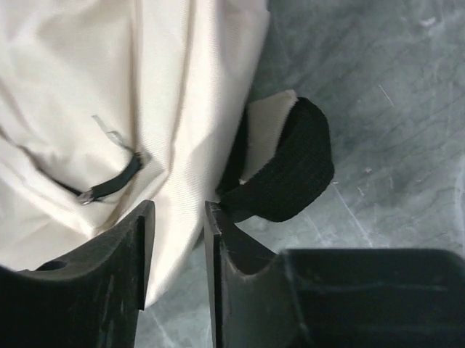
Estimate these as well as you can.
- In the camera's view, which way, left or right, should the black strap at pixel (x=291, y=180) be pushed to move it away from the gripper?
a) left
b) right
- b
- Which of the gripper's sides, left or right, faces away from the black strap at pixel (x=291, y=180) from the wrist camera's view?
a) right
b) left
- b
